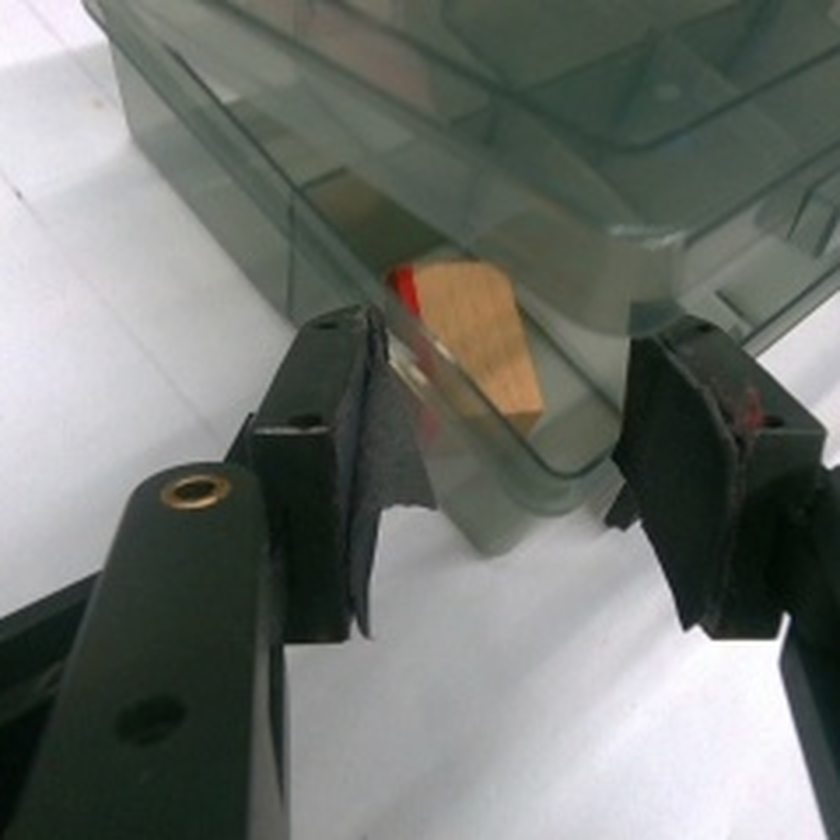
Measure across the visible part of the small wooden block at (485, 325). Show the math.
Physical span ≈ 3.4 cm
Opposite edges: (433, 263), (541, 391)
Span in the image = √((541 - 433)² + (391 - 263)²) = 167 px
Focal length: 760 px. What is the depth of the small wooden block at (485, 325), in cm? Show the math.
Depth = focal length × physical span / span in the image = 760 × 3.4 / 167 = 15.5 cm
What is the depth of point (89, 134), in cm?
16.9
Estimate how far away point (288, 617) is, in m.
0.08
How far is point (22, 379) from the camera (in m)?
0.14
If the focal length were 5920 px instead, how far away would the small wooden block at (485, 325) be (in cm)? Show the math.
Depth = focal length × physical span / span in the image = 5920 × 3.4 / 167 = 120.5 cm
